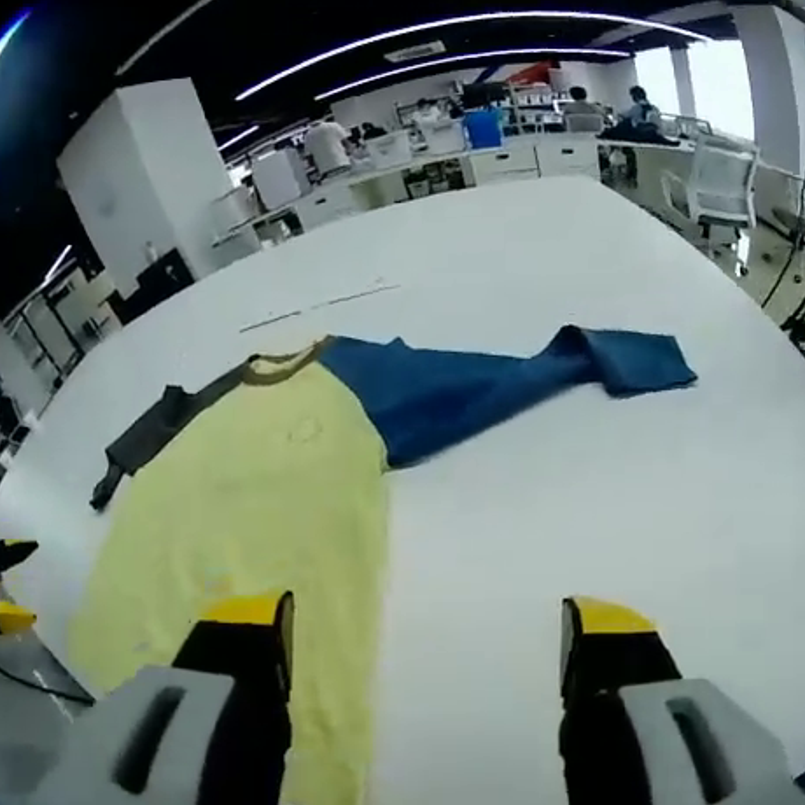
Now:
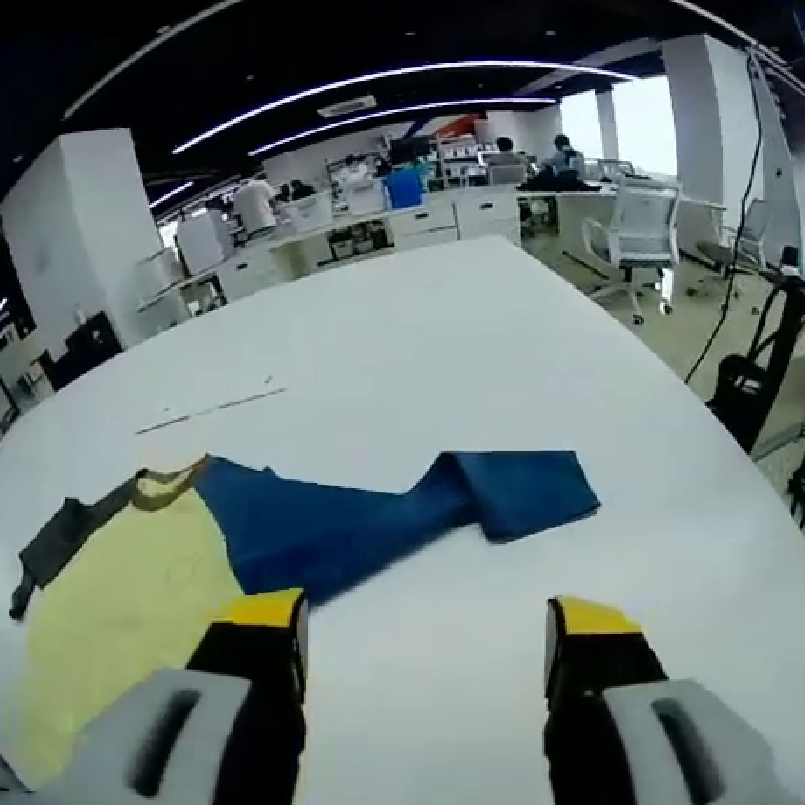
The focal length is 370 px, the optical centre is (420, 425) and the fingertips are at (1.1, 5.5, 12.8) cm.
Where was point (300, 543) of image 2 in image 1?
[438, 393]
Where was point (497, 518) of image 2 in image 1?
[616, 377]
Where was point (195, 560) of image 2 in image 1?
[321, 419]
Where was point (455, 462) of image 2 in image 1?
[578, 332]
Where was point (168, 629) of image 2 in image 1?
[288, 483]
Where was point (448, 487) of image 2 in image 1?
[571, 353]
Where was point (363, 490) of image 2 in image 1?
[493, 355]
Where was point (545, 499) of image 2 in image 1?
[653, 368]
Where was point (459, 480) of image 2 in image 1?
[581, 347]
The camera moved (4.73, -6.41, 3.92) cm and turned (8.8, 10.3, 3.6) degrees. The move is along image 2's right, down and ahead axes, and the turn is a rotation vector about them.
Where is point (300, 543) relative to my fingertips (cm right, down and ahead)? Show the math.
Match in image 1: (438, 393)
Lens distortion: too large to triangulate
Depth by eye ~ 25.0 cm
Right of the camera ~ -8.7 cm
Down from the camera ~ 8.6 cm
From the fingertips = (right, down, depth) - fingertips = (-8.7, 8.6, 25.0) - (1.1, 5.5, 12.8) = (-9.8, 3.1, 12.2) cm
Between the fingers? no
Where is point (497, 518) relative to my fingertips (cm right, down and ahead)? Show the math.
Match in image 1: (616, 377)
Lens distortion: too large to triangulate
Depth by eye ~ 23.1 cm
Right of the camera ~ 5.0 cm
Down from the camera ~ 6.1 cm
From the fingertips = (right, down, depth) - fingertips = (5.0, 6.1, 23.1) - (1.1, 5.5, 12.8) = (3.9, 0.6, 10.3) cm
Between the fingers? no
